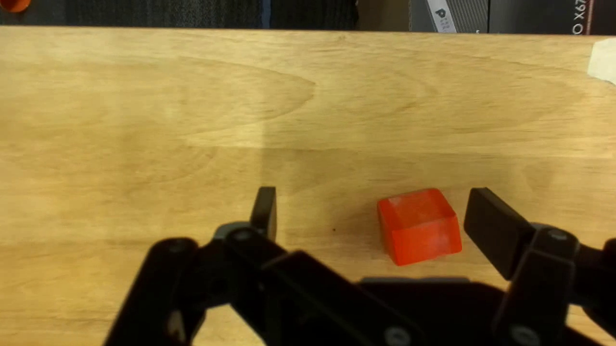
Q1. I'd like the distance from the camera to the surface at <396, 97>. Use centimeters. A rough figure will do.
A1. ~22cm.

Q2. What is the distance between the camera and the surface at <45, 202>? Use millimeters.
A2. ~250mm.

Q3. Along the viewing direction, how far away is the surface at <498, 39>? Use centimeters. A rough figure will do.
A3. ~21cm.

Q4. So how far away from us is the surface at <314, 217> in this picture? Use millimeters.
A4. ~241mm.

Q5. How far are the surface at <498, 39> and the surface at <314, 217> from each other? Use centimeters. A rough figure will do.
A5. ~16cm.

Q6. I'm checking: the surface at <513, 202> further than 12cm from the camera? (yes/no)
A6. Yes.

